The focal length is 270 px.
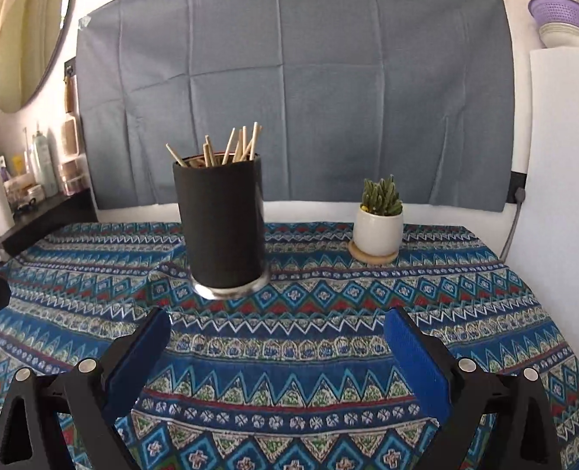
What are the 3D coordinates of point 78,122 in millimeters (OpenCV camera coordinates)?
(-589, -323, 527)

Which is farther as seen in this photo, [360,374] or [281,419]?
[360,374]

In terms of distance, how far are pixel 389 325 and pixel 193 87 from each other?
0.587m

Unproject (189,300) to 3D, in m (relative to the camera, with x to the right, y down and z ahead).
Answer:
(-0.125, 0.083, 0.311)

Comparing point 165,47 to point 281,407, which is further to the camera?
point 165,47

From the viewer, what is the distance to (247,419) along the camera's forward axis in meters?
0.175

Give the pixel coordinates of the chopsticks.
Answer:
[231, 148]

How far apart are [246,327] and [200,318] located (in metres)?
0.057

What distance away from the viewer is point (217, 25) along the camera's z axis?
1.405 ft

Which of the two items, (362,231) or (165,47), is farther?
(165,47)

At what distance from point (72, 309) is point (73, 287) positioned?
62 millimetres

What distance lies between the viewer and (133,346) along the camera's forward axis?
7.4 centimetres

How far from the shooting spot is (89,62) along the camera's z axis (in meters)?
0.452

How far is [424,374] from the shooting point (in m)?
0.073

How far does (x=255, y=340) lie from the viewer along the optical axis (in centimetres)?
25.6

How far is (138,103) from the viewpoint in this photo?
511 millimetres

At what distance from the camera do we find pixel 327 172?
56.4 cm

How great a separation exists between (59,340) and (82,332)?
3.7 centimetres
